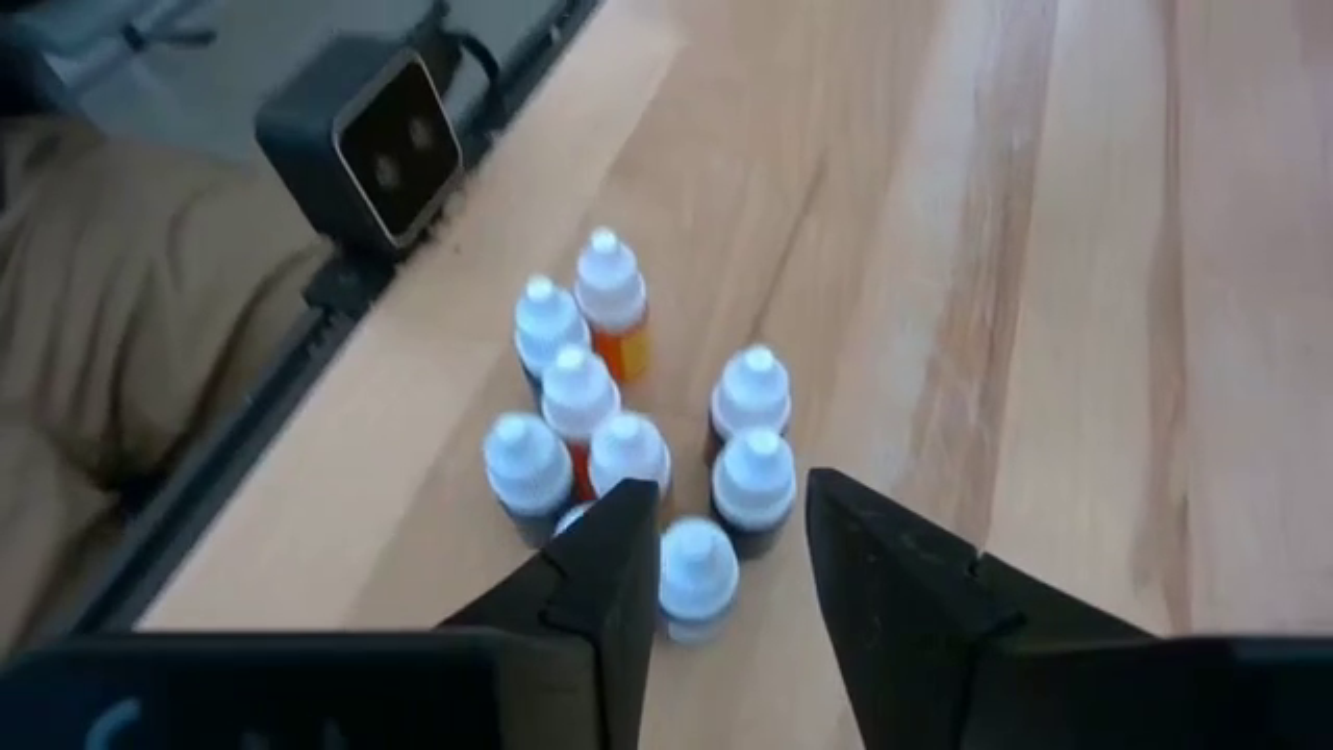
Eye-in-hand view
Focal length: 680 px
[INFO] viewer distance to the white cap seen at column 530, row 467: 14 cm
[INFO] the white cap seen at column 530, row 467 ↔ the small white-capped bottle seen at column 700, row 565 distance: 4 cm
